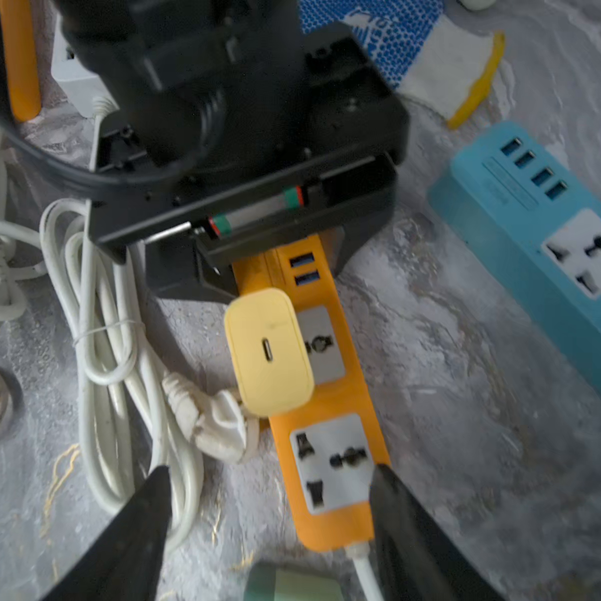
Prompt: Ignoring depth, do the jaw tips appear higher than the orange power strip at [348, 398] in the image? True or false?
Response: false

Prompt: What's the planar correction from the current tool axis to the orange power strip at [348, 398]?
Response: right: 3.3cm, then down: 2.2cm

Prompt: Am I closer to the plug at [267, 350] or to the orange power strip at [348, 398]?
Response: the plug

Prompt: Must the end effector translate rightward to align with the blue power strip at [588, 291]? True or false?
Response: true

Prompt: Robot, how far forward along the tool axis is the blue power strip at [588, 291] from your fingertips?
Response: approx. 8.6cm

